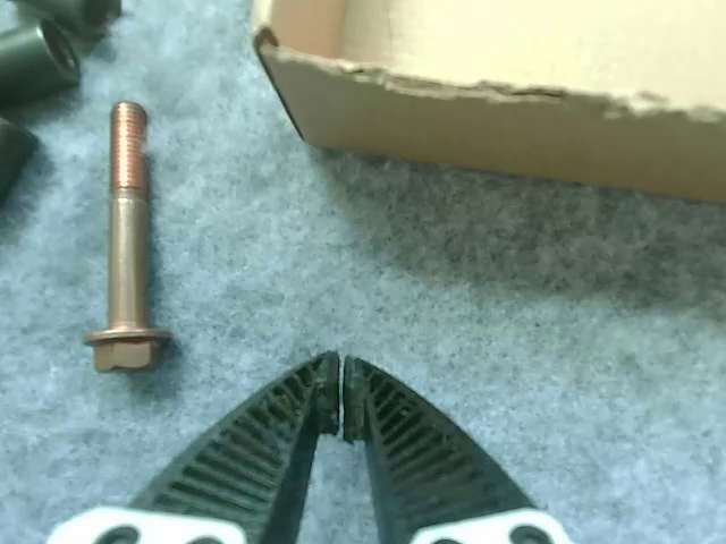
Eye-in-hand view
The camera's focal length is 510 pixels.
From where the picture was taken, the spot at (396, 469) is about 8.9 cm away.
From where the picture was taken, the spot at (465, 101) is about 9.4 cm away.
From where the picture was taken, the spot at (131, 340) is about 12.6 cm away.
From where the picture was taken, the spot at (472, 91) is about 9.1 cm away.
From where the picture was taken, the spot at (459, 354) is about 13.3 cm away.
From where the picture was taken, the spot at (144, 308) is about 13.2 cm away.
